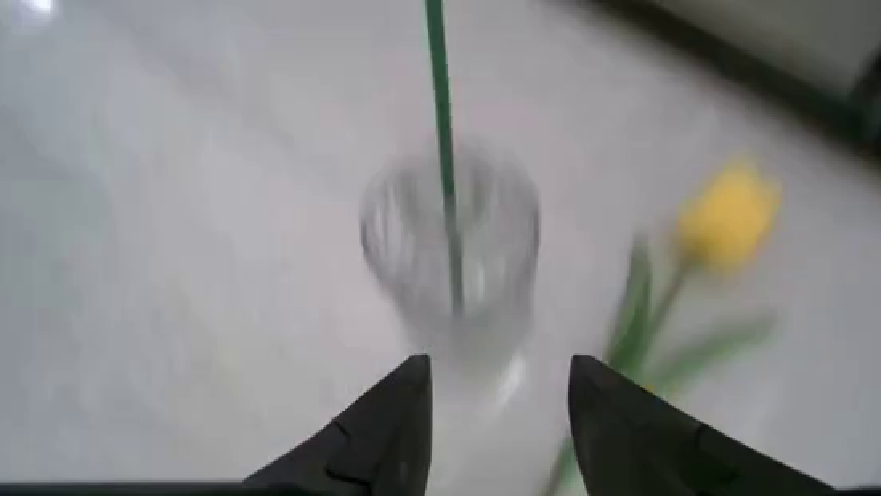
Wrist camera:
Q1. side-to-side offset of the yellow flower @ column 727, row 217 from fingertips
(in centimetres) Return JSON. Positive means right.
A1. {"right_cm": 11.7}

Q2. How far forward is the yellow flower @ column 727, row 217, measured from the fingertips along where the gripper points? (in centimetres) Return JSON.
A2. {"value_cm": 14.2}

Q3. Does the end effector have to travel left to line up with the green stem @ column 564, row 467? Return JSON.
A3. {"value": false}

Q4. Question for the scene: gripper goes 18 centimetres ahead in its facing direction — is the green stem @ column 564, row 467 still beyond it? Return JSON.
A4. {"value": false}

